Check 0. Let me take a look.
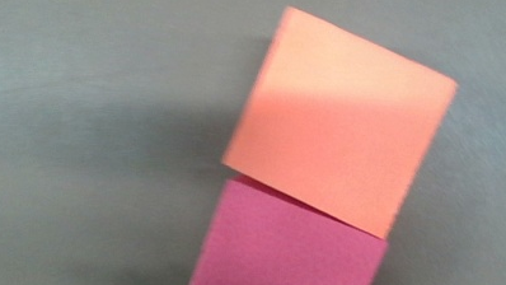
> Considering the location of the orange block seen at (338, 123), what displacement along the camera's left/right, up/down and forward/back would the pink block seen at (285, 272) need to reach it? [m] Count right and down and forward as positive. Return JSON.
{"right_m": 0.018, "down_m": -0.052, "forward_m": -0.008}
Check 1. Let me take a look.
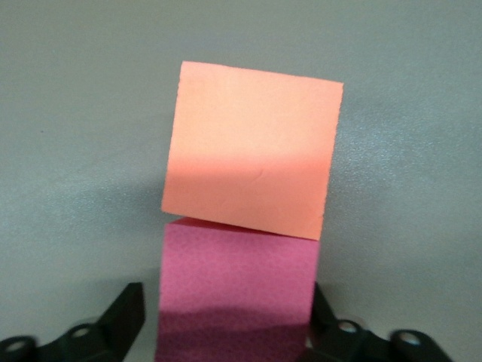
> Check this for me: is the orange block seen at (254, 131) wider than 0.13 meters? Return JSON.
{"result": false}
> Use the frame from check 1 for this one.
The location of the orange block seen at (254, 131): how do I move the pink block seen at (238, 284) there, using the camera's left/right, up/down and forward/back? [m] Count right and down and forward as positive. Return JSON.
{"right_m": 0.006, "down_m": -0.057, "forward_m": -0.005}
